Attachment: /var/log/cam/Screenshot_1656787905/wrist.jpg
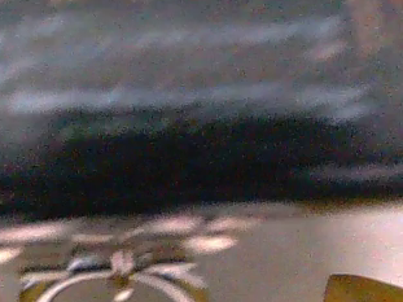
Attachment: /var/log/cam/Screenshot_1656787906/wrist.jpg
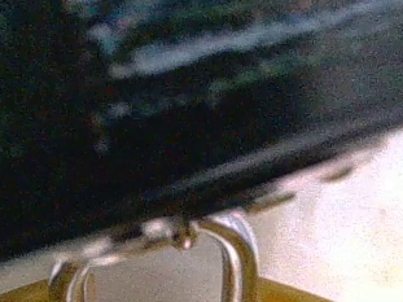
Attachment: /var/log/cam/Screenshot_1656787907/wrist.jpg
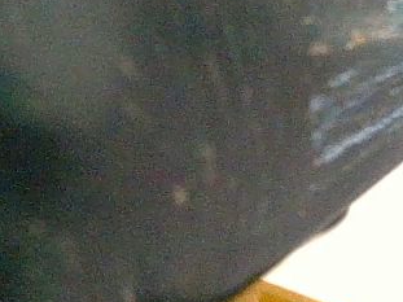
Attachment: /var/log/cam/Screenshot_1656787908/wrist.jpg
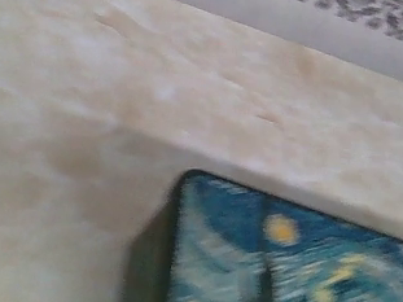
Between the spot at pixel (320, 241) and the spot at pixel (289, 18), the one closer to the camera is the spot at pixel (320, 241).
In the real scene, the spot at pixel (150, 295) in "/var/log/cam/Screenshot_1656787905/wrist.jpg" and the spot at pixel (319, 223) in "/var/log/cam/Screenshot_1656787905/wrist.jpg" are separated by 42 millimeters, point to point.
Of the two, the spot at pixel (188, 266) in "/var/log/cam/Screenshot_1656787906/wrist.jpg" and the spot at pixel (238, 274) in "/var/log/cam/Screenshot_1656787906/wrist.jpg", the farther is the spot at pixel (188, 266) in "/var/log/cam/Screenshot_1656787906/wrist.jpg".
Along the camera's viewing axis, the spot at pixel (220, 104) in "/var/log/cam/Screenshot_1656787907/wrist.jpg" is 67 millimeters out.
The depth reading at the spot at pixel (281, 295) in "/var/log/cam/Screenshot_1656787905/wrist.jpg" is 117 millimeters.
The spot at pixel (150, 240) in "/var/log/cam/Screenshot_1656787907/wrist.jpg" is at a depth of 64 millimeters.
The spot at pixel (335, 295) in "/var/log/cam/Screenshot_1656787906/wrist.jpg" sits 125 millimeters from the camera.
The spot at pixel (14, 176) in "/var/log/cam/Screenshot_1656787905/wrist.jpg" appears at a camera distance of 107 millimeters.
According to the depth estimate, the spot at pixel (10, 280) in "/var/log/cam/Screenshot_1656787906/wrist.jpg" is 103 millimeters from the camera.
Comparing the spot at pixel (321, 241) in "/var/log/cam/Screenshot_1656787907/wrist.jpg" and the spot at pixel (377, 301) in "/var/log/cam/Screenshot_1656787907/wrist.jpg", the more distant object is the spot at pixel (377, 301) in "/var/log/cam/Screenshot_1656787907/wrist.jpg".
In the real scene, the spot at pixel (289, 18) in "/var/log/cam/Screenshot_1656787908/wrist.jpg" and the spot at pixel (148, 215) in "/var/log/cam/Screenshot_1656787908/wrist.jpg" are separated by 276 millimeters, point to point.
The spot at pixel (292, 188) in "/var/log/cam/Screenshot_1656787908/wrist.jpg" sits 410 millimeters from the camera.
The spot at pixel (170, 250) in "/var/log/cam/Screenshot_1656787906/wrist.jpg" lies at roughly 115 millimeters from the camera.
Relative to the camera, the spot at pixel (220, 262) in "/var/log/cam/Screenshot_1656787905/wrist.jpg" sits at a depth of 116 millimeters.
